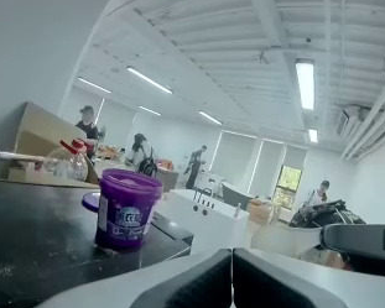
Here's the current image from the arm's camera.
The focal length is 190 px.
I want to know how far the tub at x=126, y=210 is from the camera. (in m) approx. 0.4 m
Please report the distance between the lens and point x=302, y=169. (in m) approx. 3.8 m
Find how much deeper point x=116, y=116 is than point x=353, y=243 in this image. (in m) approx. 4.8 m
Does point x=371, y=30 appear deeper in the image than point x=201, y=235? no
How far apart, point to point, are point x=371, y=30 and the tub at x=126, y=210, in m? approx. 2.2 m
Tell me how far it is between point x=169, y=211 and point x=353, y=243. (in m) approx. 3.3 m
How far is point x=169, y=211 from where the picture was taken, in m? approx. 3.3 m
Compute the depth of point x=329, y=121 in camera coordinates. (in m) approx. 3.1 m
